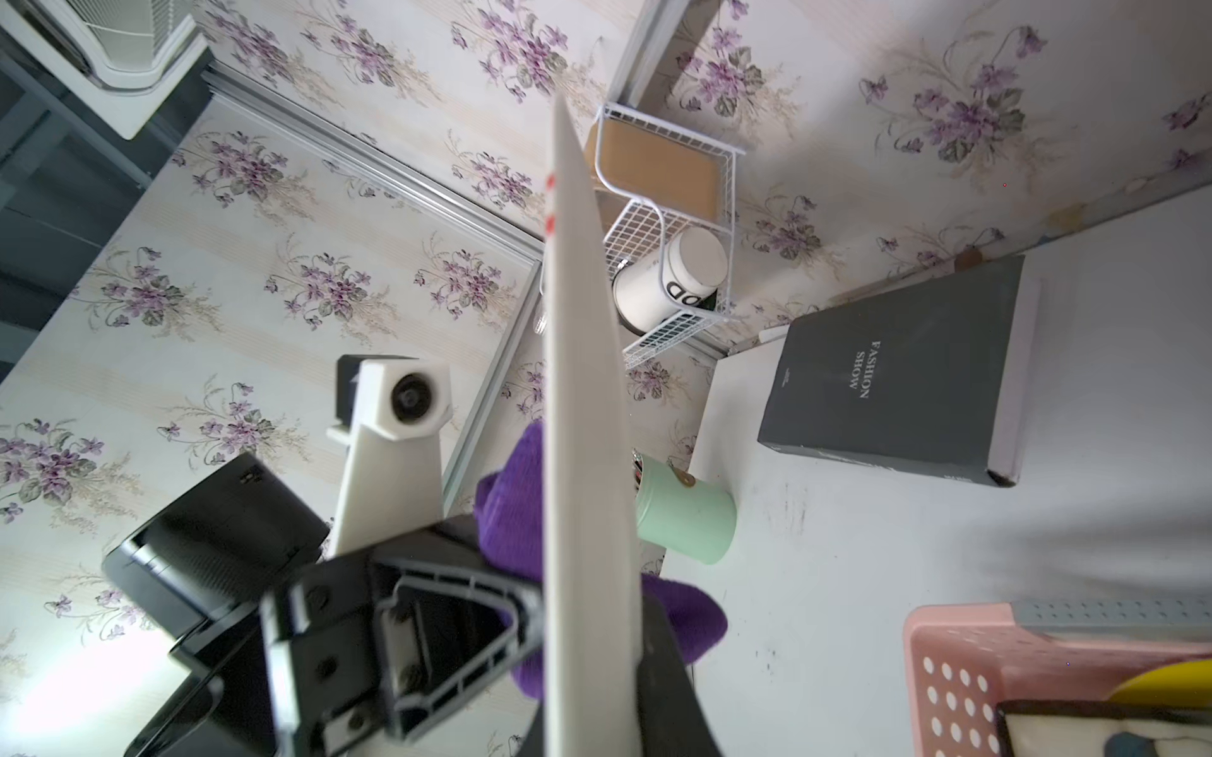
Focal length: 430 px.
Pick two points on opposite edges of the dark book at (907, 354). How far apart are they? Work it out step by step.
Actual size ≈ 26.6 cm
Opposite edges: (786, 336), (1027, 373)
Apparent size = √((1027 - 786)² + (373 - 336)²) = 244 px
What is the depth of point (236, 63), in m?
0.62
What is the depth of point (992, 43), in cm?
31.6
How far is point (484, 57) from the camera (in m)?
0.49
